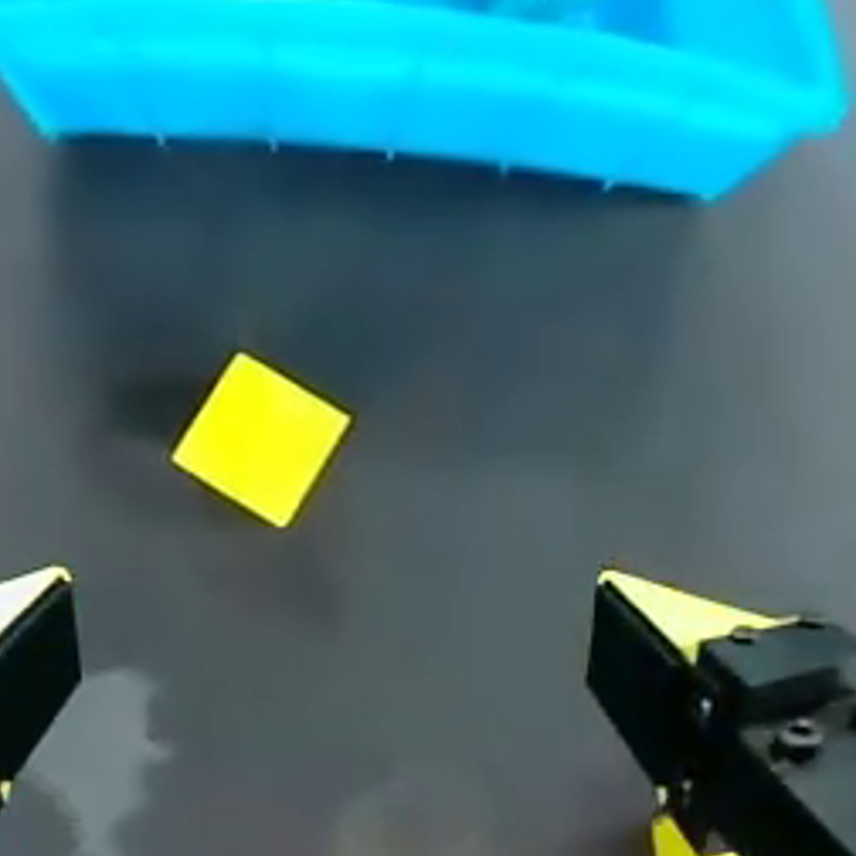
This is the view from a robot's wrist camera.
- Please check if the small yellow cube's width goes beyond 5cm.
- No.
- In this picture, how far from the camera is the small yellow cube, in centimeters?
- 16.3cm.
